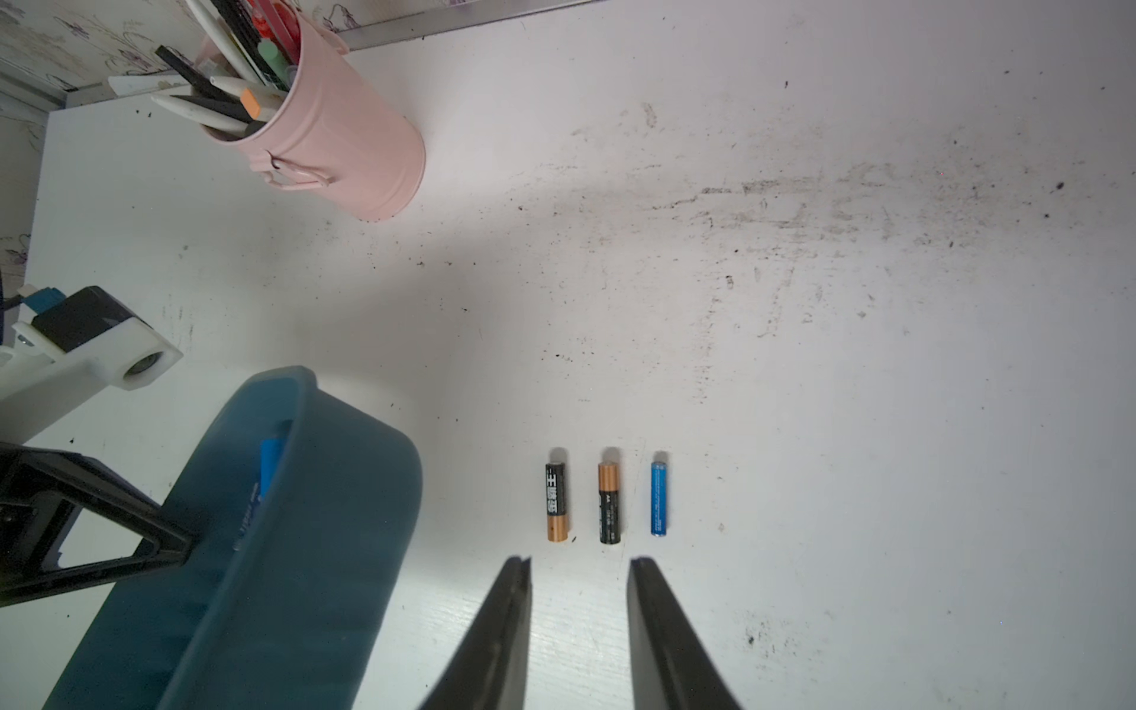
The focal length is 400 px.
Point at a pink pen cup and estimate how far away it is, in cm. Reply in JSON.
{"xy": [341, 146], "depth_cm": 27.1}
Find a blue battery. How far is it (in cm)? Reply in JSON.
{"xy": [657, 467], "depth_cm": 26.1}
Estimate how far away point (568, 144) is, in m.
0.31
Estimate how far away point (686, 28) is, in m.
0.30
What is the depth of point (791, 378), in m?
0.25
